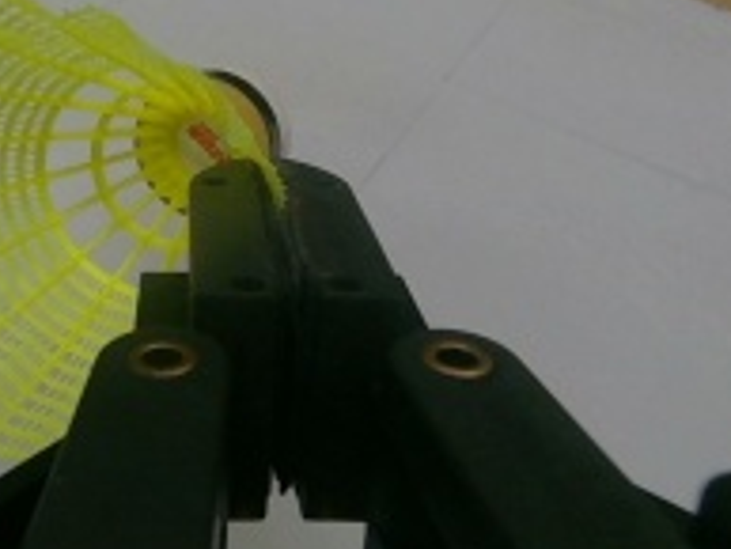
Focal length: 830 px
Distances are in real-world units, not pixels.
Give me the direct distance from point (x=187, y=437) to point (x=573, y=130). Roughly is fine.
27 centimeters
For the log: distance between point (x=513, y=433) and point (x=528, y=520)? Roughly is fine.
1 centimeter
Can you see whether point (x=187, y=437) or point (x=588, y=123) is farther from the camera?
point (x=588, y=123)
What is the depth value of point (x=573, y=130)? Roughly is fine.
31 centimeters
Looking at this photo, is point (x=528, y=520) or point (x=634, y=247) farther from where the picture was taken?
point (x=634, y=247)
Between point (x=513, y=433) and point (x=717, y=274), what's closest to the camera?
point (x=513, y=433)
